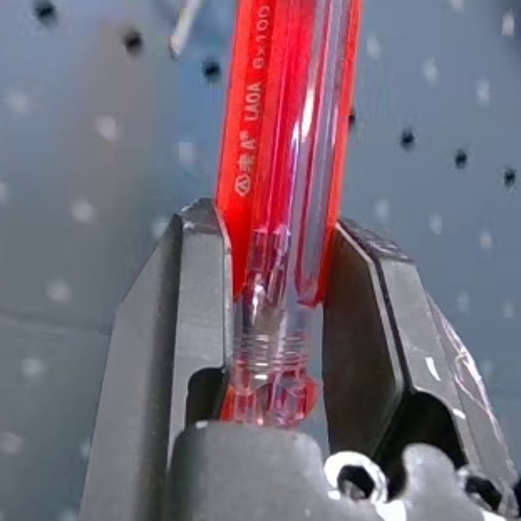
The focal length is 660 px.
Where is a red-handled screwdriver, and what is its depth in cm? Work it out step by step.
Position in the image: (287, 146)
Opposite edges: (219, 175), (341, 189)
Apparent span = sqrt((341 - 219)**2 + (189 - 175)**2) = 123 px
Actual span ~ 3.3 cm
Distance from the camera = focal length * actual span / apparent span = 660 * 3.3 / 123 = 17.7 cm
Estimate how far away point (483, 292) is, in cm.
23.9
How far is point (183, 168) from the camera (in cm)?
19.2
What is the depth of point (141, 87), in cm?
18.4
